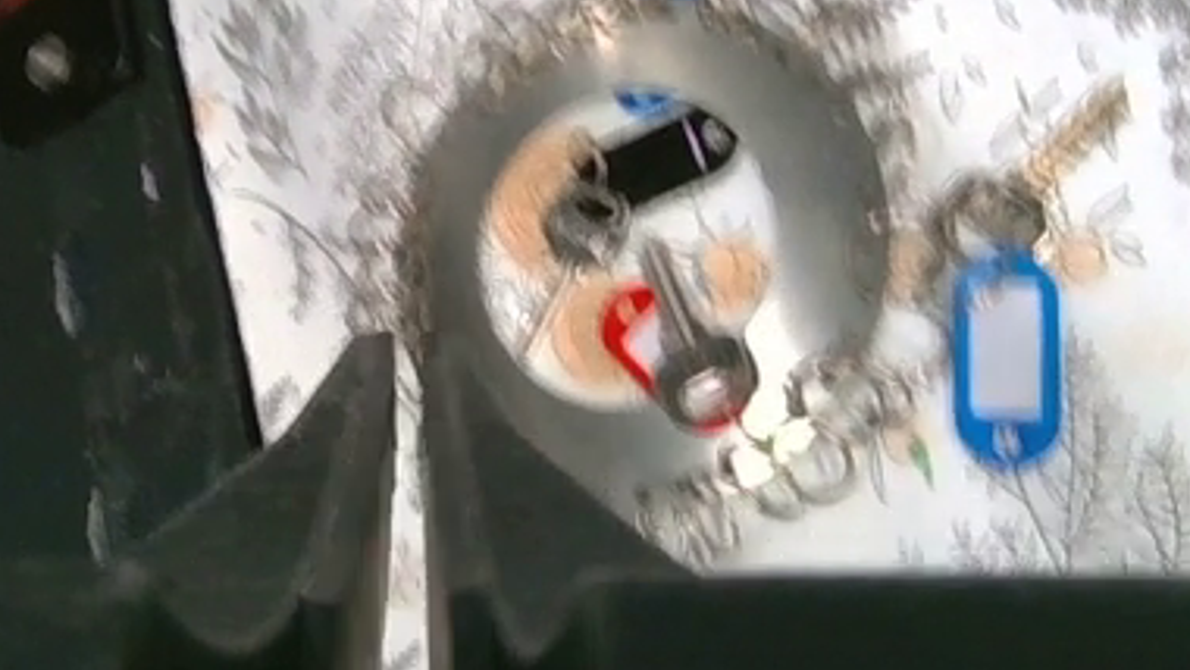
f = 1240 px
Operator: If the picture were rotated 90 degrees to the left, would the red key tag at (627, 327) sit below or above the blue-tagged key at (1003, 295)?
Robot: below
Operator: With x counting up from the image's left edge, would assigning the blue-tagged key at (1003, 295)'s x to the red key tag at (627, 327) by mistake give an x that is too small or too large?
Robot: too large
